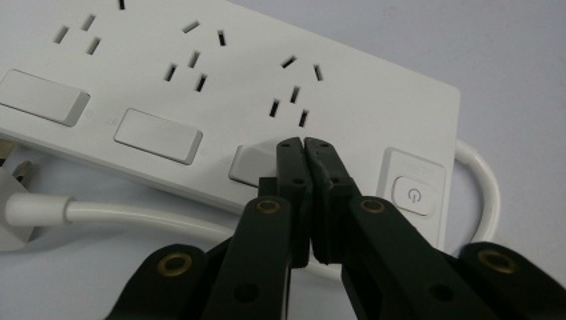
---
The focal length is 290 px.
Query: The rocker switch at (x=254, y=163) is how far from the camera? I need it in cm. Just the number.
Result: 11.1
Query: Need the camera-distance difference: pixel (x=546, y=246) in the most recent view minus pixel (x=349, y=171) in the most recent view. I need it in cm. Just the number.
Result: 3.2
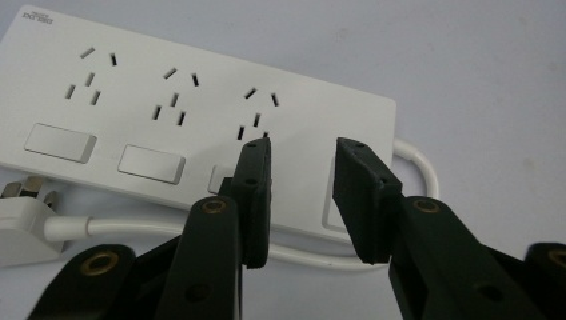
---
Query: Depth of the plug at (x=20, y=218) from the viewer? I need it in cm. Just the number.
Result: 11.9
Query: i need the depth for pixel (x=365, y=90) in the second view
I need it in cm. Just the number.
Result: 19.3
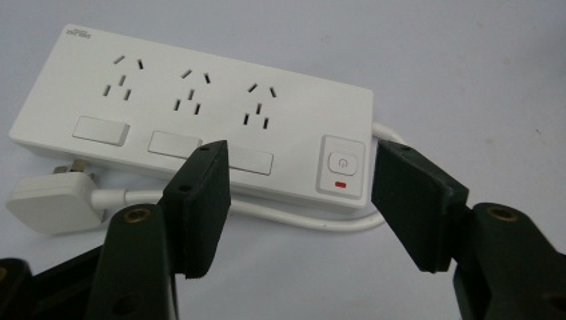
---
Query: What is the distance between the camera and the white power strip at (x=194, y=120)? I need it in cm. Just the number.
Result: 17.9
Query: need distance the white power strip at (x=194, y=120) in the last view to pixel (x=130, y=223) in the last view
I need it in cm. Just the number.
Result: 11.9
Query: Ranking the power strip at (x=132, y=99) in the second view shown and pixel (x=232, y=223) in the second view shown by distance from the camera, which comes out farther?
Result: power strip at (x=132, y=99) in the second view shown
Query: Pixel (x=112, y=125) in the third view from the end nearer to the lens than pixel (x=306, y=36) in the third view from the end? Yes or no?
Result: Yes
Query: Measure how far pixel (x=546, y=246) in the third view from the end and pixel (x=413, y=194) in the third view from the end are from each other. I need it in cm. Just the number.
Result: 9.6
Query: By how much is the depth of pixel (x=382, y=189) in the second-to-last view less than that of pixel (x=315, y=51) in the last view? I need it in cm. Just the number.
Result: 15.8
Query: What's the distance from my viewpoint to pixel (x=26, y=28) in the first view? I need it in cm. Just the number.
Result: 11.1
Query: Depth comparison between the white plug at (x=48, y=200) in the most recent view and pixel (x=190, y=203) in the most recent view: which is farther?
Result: white plug at (x=48, y=200) in the most recent view
